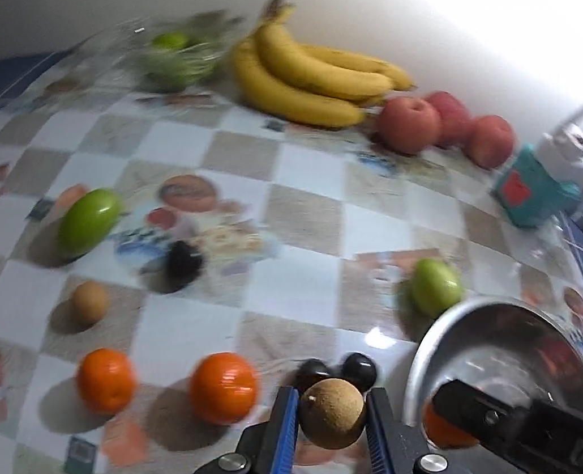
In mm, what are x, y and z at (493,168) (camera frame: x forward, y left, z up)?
(437, -285, 111)

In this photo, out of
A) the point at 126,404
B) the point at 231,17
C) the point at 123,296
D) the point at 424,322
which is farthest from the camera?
the point at 231,17

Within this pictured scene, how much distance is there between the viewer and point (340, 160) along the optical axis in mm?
353

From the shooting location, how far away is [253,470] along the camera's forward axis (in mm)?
68

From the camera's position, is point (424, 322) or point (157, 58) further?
point (157, 58)

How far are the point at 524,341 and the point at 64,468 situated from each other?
1.219ft

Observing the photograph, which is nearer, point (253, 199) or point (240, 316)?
point (240, 316)

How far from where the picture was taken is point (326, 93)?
1.199 feet

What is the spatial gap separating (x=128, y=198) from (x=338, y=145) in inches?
8.66

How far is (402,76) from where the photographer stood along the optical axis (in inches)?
15.62

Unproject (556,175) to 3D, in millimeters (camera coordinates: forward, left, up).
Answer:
(306, -291, 86)

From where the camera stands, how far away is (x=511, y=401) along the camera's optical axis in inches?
8.85

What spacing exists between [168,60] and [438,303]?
1.245ft

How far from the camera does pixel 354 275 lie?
0.269 m

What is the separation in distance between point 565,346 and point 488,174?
275mm

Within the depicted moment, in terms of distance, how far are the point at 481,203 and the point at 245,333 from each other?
32.4cm

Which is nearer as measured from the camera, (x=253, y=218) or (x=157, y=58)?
(x=253, y=218)

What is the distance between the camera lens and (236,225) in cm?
27.4

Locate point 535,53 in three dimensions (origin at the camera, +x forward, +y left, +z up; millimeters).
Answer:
(378, -346, 304)

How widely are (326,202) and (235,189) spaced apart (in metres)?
0.082

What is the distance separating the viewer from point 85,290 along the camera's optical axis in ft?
0.629

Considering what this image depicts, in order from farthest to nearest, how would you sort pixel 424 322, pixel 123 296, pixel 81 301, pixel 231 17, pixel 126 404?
1. pixel 231 17
2. pixel 424 322
3. pixel 123 296
4. pixel 81 301
5. pixel 126 404

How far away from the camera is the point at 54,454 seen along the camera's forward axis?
141 mm
